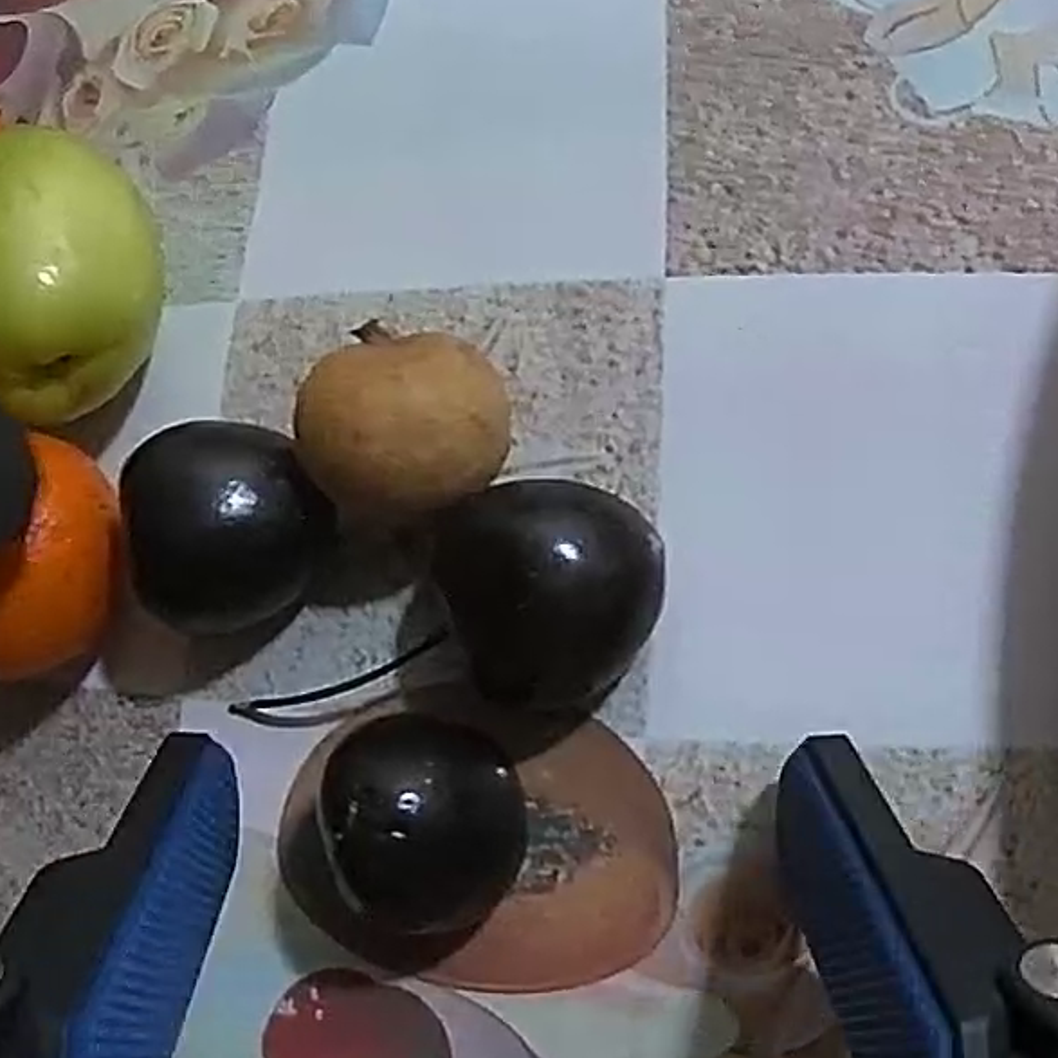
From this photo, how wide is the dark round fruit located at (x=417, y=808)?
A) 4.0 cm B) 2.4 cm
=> B) 2.4 cm
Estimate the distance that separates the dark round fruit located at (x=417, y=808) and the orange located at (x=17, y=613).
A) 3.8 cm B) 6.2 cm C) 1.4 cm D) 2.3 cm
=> B) 6.2 cm
